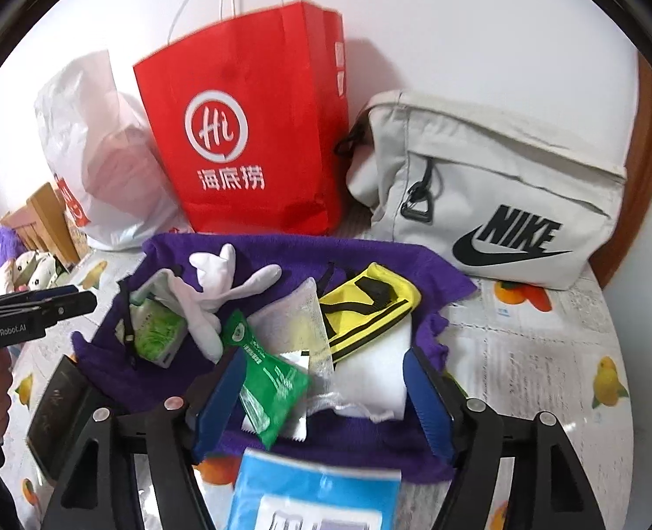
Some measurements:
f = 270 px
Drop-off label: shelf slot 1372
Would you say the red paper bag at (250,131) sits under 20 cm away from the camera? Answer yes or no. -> No.
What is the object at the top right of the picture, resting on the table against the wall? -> A Nike bag
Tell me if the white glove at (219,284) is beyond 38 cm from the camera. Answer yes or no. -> No.
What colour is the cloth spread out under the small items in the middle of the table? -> The cloth is purple.
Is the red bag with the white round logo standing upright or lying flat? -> Standing upright
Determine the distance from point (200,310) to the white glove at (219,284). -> Approx. 5.7 cm.
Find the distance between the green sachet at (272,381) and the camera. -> Approx. 17.2 cm.
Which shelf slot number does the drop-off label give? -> The label gives shelf slot 1372.
